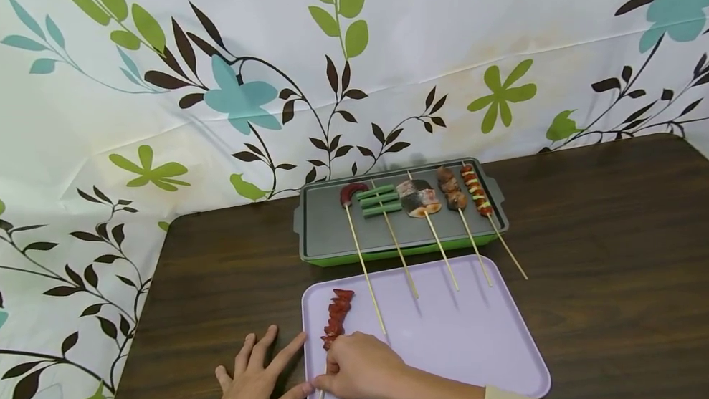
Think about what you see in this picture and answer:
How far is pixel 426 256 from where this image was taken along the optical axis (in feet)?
1.684

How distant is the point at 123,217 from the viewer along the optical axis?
564 mm

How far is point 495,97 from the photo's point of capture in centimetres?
51.9

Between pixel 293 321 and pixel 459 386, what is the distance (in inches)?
10.28

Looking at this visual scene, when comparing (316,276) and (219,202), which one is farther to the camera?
(219,202)

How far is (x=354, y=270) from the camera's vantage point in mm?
536

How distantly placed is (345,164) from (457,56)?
0.258 meters

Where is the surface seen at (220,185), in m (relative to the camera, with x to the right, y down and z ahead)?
(-0.252, -0.029, 0.617)

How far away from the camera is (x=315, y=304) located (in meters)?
0.494

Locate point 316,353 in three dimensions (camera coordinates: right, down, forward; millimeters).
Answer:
(-54, 242, 449)

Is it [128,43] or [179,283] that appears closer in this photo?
[128,43]

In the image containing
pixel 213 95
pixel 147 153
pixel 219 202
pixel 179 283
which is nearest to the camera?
pixel 213 95

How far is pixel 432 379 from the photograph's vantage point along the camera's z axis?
1.089ft

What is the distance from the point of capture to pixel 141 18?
0.366m

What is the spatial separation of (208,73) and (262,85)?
67 millimetres

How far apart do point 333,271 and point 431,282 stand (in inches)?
6.23

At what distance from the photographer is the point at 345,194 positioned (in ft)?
1.812

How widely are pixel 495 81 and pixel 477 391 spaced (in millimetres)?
446

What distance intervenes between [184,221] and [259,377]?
0.436 metres

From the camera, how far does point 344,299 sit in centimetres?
48.5

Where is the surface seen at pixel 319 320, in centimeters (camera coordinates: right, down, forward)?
(-5.2, 20.1, 47.7)

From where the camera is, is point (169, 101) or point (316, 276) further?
point (316, 276)

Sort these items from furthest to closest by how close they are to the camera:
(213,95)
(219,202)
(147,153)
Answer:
1. (219,202)
2. (147,153)
3. (213,95)
